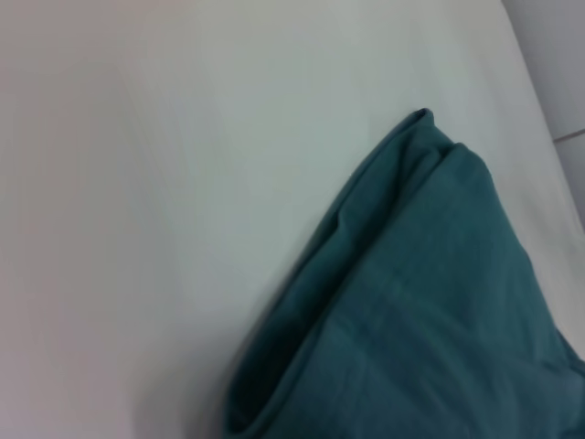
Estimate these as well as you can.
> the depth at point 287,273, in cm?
approx. 22.5 cm
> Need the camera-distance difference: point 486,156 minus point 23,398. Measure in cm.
approx. 34.3 cm
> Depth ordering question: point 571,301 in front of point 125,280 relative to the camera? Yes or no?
no
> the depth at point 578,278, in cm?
approx. 59.8 cm
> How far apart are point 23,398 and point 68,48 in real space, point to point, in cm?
approx. 10.5 cm
